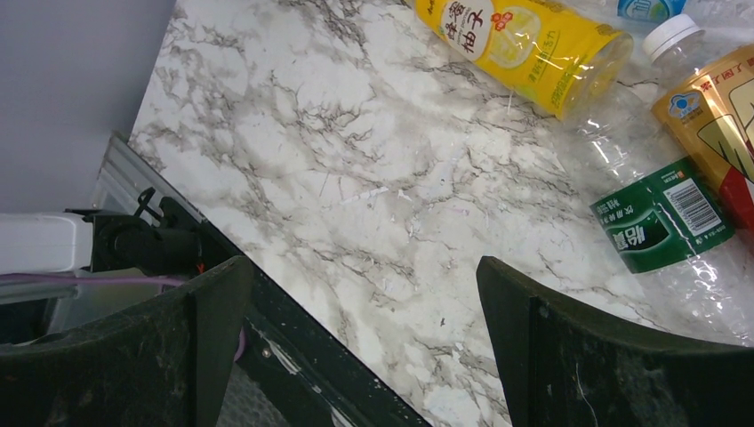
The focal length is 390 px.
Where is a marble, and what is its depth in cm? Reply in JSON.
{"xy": [354, 153], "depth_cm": 42.0}
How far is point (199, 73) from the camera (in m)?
0.55
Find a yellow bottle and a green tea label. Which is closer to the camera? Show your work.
Yellow bottle: pixel (553, 53), depth: about 26.1 cm
Green tea label: pixel (663, 221), depth: about 23.5 cm
Comparison: 23.5 < 26.1
Answer: green tea label
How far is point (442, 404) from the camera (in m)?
0.37
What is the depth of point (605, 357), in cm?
6.7
